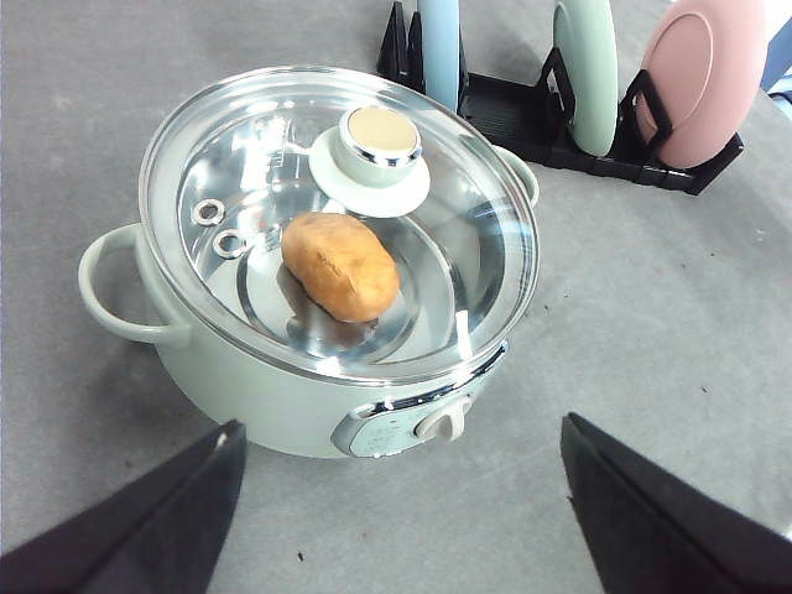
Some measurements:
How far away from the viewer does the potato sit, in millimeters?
371 millimeters
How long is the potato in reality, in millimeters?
89 millimeters
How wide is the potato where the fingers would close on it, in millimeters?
62 millimeters
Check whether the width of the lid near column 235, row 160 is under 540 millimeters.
yep
